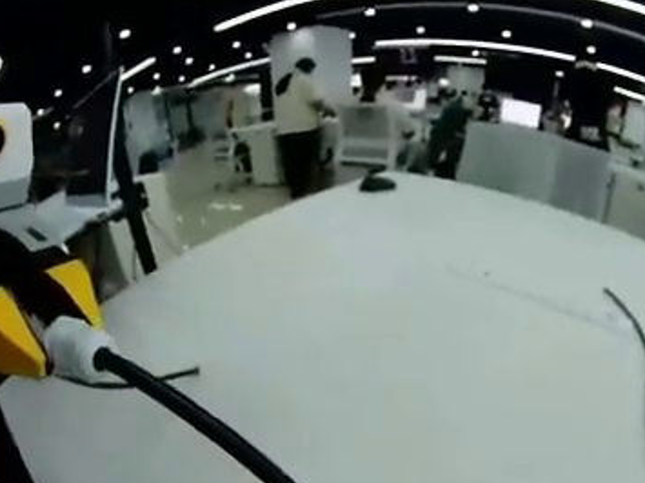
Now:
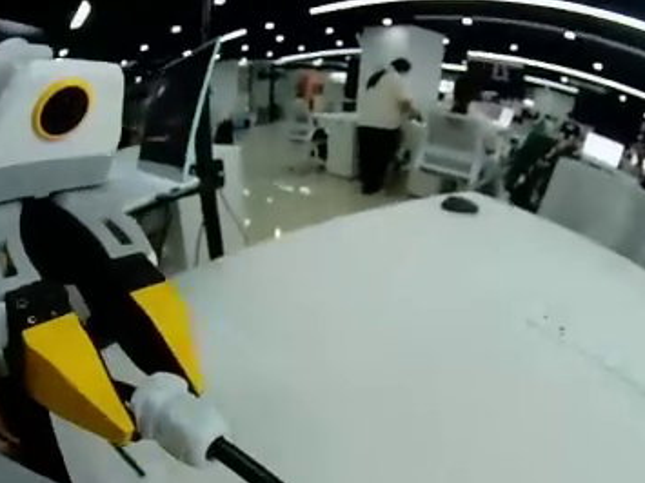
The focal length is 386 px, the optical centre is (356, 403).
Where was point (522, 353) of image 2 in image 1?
[450, 299]
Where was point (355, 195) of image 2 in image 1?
[284, 201]
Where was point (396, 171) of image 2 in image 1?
[321, 171]
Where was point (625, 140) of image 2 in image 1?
[542, 100]
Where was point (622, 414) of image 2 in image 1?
[561, 337]
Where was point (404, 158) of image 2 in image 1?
[326, 157]
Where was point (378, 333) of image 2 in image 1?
[307, 306]
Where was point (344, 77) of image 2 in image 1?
[258, 88]
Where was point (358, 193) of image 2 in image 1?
[287, 199]
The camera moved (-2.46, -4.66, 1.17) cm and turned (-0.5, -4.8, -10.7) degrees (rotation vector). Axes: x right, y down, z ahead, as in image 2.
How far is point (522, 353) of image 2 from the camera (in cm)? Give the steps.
In image 1: (450, 299)
Lens distortion: too large to triangulate
Depth by eye ≈ 45.6 cm
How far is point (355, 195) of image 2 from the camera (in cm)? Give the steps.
In image 1: (284, 201)
Lens distortion: too large to triangulate
Depth by eye ≈ 323.0 cm
